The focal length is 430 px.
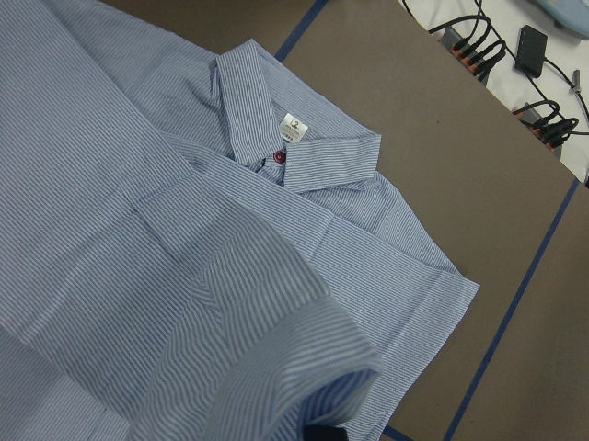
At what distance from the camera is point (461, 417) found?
19.42 inches

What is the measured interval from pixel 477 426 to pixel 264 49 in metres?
0.484

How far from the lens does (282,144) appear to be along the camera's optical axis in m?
0.419

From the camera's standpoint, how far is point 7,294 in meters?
0.319

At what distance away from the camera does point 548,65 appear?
67.3cm

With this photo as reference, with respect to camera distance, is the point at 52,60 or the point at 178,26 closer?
the point at 52,60

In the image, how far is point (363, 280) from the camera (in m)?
0.447

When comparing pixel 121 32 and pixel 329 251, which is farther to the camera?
pixel 329 251

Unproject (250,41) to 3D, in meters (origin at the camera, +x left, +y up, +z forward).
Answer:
(0.042, 0.173, 0.408)

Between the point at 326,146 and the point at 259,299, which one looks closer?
the point at 259,299

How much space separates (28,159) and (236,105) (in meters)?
0.178

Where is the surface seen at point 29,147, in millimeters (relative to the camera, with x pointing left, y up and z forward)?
(212, 61, 342)

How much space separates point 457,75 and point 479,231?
0.602ft

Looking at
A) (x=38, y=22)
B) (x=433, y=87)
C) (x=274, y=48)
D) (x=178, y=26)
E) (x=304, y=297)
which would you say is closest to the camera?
(x=304, y=297)

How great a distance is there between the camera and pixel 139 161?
362mm

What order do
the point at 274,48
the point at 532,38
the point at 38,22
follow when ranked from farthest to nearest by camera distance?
the point at 532,38
the point at 274,48
the point at 38,22

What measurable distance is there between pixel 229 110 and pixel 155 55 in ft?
0.260

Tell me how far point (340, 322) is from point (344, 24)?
1.193 feet

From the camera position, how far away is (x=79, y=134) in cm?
35.6

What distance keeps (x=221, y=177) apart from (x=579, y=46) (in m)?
0.665

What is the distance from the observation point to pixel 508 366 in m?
0.518

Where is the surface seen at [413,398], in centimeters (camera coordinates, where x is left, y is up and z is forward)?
(-13.1, -19.4, 47.2)

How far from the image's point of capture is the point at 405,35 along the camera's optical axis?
0.473m
